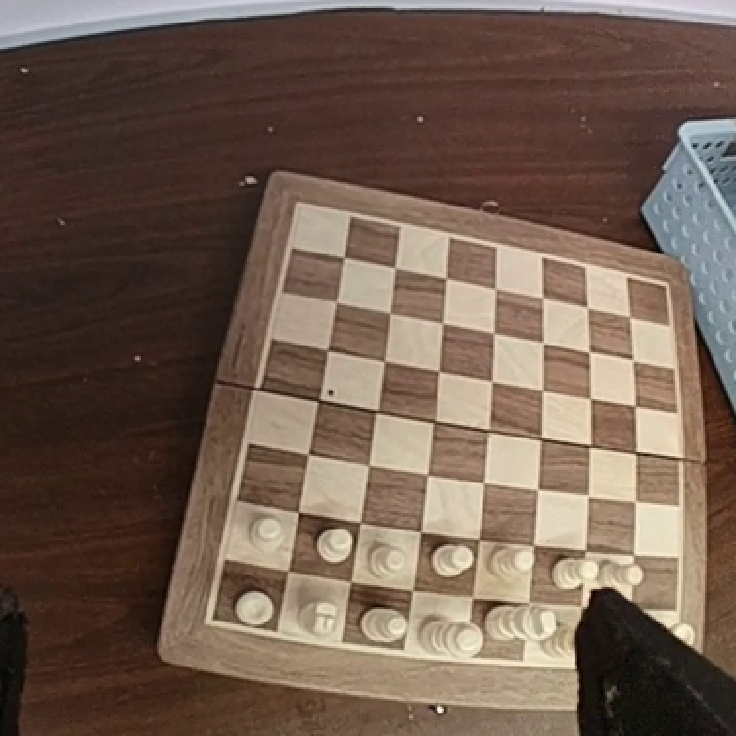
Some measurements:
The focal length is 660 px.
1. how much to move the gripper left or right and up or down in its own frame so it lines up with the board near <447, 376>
right by 7.7 centimeters / down by 9.8 centimeters
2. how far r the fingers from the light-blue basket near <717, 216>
39.3 centimeters
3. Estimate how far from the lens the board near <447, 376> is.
34.8 centimeters
